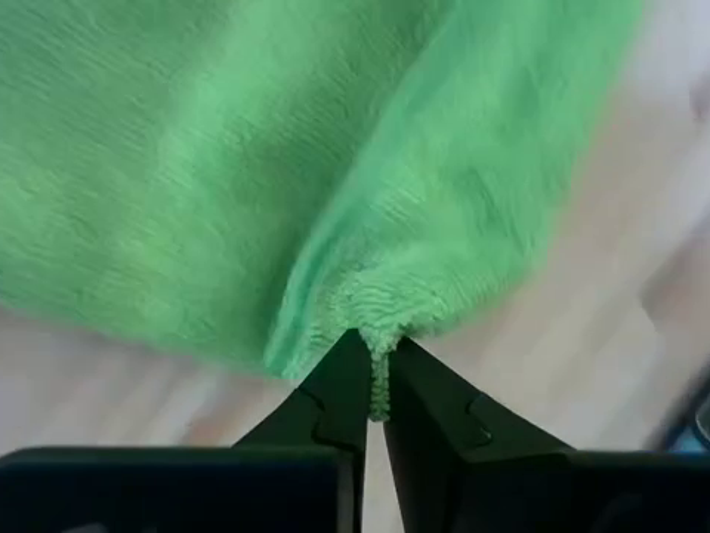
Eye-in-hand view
The point at (660, 105) has a depth from the camera of 16.2 centimetres.
The point at (59, 407) has a depth from the camera of 10.0 centimetres.
The point at (77, 410) has a depth from the camera of 10.2 centimetres.
The point at (157, 361) has a depth from the camera of 10.8 centimetres.
The point at (571, 351) has a depth from the camera of 18.8 centimetres.
The point at (154, 64) has a depth from the camera of 9.1 centimetres.
The distance between the lens and the point at (404, 51) is 11.2 centimetres.
